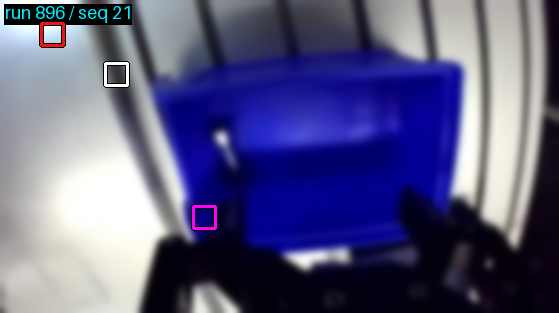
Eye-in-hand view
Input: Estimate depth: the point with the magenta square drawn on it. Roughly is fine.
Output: 8 inches.
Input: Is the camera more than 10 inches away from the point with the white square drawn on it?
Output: No.
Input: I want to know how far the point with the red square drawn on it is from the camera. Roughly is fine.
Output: 7 inches.
